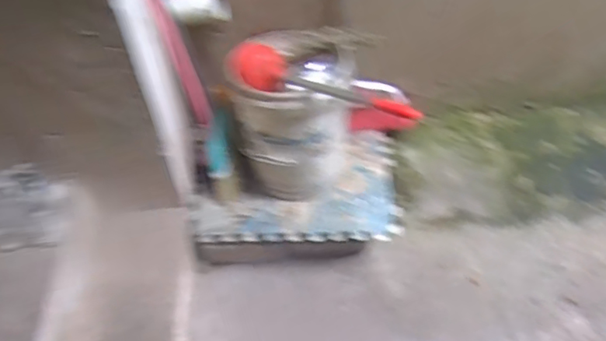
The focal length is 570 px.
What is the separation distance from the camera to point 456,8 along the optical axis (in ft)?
5.489

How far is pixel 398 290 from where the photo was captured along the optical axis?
1.555m

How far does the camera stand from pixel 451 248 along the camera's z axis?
1.657 meters

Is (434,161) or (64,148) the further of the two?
(434,161)

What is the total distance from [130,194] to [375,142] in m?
0.740

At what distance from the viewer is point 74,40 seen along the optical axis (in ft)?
3.859

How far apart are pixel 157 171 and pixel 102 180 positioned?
13.7 centimetres

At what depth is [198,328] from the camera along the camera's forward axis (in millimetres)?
1563

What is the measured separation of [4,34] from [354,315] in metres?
1.089

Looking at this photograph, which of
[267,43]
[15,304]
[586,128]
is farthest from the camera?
[586,128]

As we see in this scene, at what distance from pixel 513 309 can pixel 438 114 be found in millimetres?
653

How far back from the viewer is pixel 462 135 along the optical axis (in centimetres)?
183.6

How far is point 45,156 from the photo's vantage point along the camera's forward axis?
1361 mm

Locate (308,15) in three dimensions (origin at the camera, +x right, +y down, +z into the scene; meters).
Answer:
(0.014, -0.419, 1.549)

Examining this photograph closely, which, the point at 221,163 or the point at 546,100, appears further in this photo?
the point at 546,100

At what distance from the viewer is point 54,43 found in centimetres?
120.1

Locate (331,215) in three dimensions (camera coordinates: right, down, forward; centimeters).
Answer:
(7.6, 11.9, 151.9)

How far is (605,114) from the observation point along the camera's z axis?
1.786 m

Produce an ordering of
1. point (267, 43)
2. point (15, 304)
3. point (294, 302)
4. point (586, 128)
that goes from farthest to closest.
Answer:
point (586, 128), point (294, 302), point (267, 43), point (15, 304)

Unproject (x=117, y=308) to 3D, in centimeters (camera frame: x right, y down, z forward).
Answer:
(-46.1, 34.3, 141.7)

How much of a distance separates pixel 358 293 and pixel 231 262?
369mm

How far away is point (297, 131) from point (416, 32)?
0.581 metres

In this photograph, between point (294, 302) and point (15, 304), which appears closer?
point (15, 304)
